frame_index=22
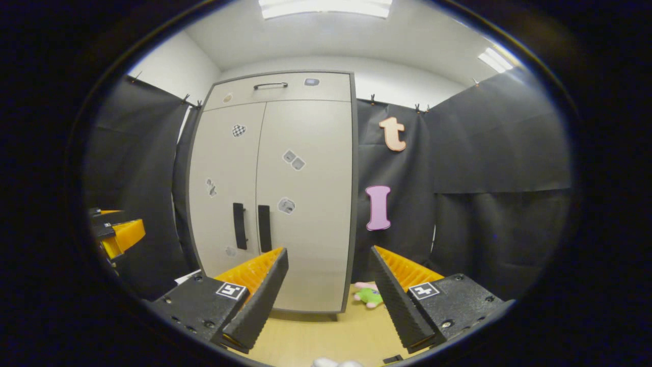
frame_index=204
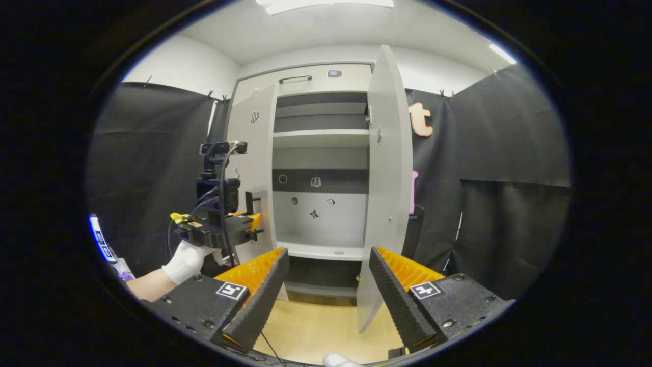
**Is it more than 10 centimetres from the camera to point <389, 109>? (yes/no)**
Yes

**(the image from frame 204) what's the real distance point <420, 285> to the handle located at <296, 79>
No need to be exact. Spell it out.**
Sixty-four centimetres

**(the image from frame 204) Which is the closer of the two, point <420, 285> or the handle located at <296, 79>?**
Point <420, 285>

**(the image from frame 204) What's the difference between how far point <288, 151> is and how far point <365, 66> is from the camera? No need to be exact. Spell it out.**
Forty centimetres

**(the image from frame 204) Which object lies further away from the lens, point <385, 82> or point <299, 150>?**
Point <299, 150>

